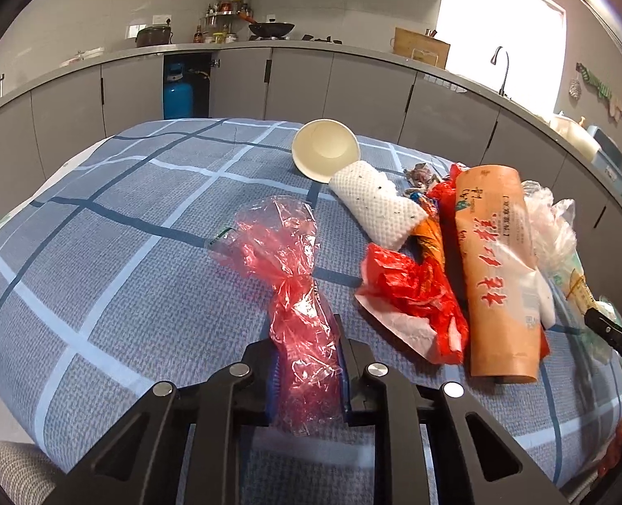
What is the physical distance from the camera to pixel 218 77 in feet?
4.339

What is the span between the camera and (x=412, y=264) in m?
0.146

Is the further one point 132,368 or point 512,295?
point 512,295

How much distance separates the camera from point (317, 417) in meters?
0.083

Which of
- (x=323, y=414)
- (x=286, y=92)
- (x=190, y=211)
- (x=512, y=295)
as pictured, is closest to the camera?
(x=323, y=414)

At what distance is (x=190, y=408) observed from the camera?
0.058 metres

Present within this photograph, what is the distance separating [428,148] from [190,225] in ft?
3.984

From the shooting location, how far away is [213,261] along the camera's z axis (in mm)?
154

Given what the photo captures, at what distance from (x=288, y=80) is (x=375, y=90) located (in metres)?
0.493

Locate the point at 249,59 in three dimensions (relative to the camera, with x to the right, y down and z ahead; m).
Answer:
(-0.366, -1.182, 1.172)

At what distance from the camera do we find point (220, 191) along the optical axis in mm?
221

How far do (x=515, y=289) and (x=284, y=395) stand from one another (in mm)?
145

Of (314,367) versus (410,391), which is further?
(314,367)

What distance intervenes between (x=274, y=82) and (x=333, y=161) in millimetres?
1333

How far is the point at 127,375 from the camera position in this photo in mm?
87

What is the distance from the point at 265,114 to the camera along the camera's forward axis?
1365mm

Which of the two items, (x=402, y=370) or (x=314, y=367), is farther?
(x=402, y=370)

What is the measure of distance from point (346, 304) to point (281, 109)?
1463mm

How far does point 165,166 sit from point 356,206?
218 mm

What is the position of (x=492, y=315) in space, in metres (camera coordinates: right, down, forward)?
(0.103, 0.035, 0.113)

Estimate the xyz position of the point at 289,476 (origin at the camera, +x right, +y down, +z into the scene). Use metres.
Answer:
(-0.008, 0.089, 0.071)

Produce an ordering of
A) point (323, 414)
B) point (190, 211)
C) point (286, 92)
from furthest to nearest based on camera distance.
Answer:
point (286, 92), point (190, 211), point (323, 414)

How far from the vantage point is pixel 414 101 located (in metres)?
0.968
